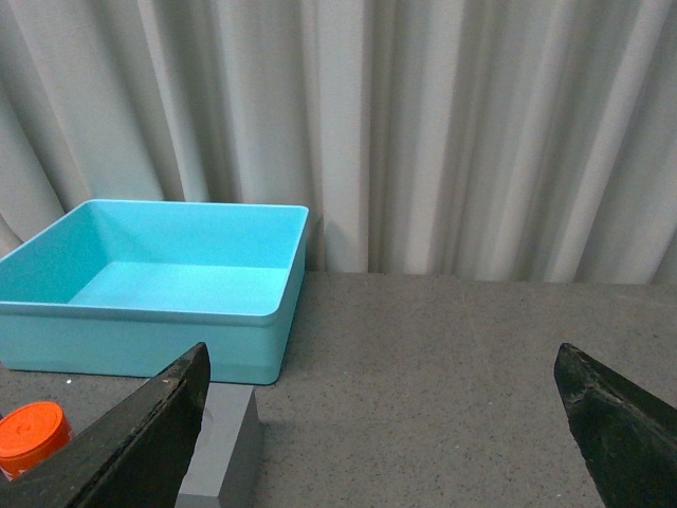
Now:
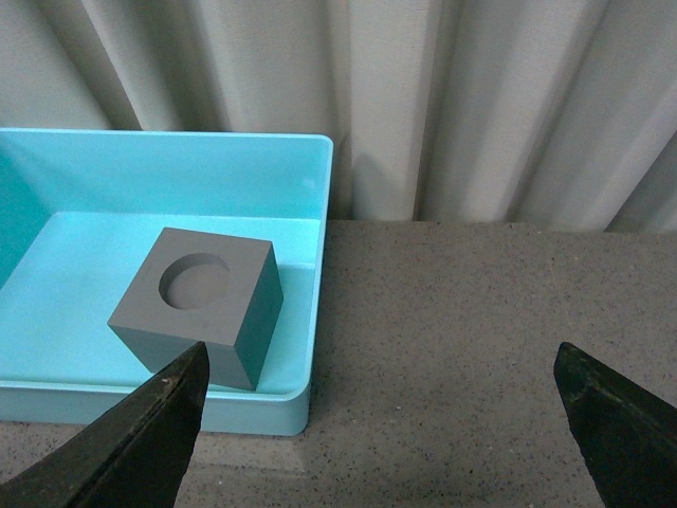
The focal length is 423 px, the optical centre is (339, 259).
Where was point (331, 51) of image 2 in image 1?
[309, 157]
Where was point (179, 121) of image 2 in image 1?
[209, 199]
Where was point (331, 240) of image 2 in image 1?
[307, 282]
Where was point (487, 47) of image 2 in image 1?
[402, 154]
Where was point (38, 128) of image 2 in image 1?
[118, 201]
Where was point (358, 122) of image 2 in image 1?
[325, 199]
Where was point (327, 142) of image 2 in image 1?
[306, 210]
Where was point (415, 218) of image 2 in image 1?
[369, 271]
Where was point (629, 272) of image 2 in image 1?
[520, 302]
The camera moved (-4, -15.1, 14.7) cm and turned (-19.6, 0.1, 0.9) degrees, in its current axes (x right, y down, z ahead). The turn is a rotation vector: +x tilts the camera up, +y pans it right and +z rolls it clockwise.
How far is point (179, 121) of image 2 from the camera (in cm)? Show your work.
Same point in image 1: (209, 199)
Lens distortion: small
With the camera's turn undone = (209, 199) rotated by (19.6, -0.1, -0.9) degrees = (191, 40)
Disparity in y = 40 − 121 = -81 px
Pixels from centre = 40 − 259 = -219 px
Depth = (focal length × move down − pixels from centre × move ahead) / disparity = (423 × (-15.1) − (-219) × 14.7) / (-81) = (-6387.3 − (-3219.3)) / (-81) = -3168 / (-81) = 39.1 cm
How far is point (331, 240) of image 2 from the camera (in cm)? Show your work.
Same point in image 1: (307, 282)
Lens distortion: small
With the camera's turn undone = (307, 282) rotated by (19.6, -0.1, -0.9) degrees = (304, 134)
Disparity in y = 134 − 240 = -106 px
Pixels from centre = 134 − 259 = -125 px
Depth = (focal length × move down − pixels from centre × move ahead) / disparity = (423 × (-15.1) − (-125) × 14.7) / (-106) = (-6387.3 − (-1837.5)) / (-106) = -4549.8 / (-106) = 42.9 cm
